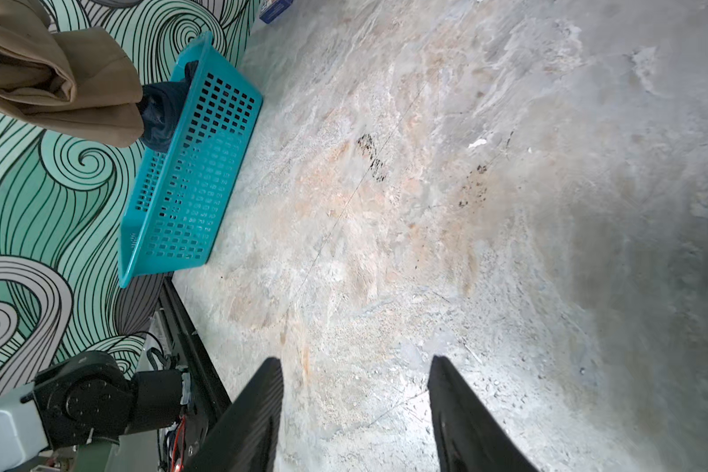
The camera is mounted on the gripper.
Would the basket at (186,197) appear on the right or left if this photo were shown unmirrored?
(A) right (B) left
B

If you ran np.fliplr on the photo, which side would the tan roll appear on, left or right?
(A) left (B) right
B

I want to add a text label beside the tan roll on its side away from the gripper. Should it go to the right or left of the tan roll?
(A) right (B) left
B

